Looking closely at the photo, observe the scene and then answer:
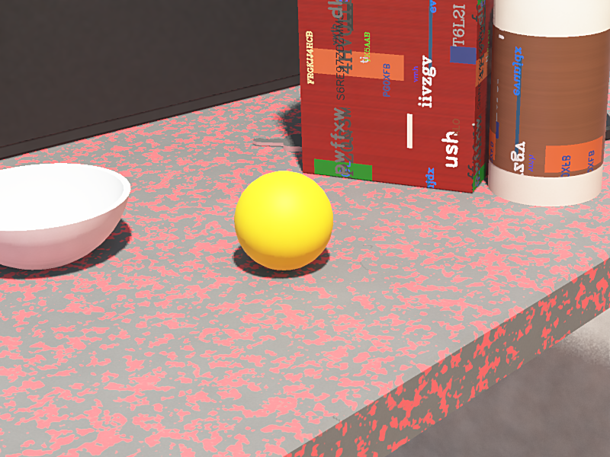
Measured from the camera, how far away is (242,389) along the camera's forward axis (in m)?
0.447

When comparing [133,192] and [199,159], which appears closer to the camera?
[133,192]

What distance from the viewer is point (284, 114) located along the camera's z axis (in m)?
0.750

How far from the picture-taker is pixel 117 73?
71.3 cm

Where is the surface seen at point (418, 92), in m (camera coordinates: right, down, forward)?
(0.056, -0.067, 0.611)

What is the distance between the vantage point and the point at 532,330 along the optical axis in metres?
0.514

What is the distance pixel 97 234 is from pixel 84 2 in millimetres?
193

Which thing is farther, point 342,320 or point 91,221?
point 91,221

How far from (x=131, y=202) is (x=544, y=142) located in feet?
0.670

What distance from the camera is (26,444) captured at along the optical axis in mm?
417

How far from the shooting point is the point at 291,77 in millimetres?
799

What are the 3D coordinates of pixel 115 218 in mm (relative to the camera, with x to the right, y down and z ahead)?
(-83, -4, 545)

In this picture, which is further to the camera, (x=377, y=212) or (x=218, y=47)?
(x=218, y=47)

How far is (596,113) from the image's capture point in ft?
1.941

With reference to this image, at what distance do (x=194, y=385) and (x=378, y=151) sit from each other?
8.62 inches

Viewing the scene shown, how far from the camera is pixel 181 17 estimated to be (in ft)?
2.381

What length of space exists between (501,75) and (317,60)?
9.4 centimetres
